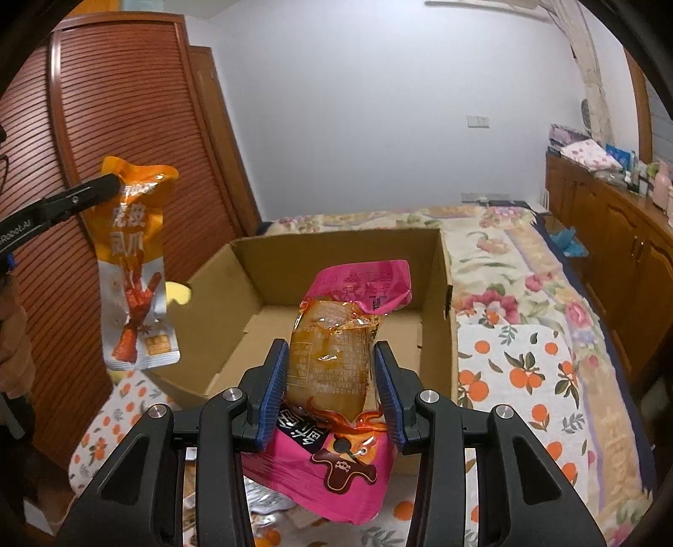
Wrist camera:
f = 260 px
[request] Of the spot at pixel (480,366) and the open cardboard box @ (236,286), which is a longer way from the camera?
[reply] The open cardboard box @ (236,286) sits farther back.
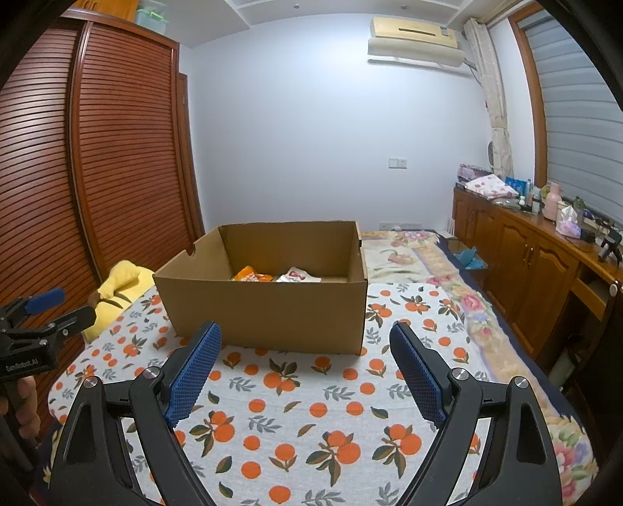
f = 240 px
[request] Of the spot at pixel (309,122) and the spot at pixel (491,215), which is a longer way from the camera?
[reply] The spot at pixel (309,122) sits farther back.
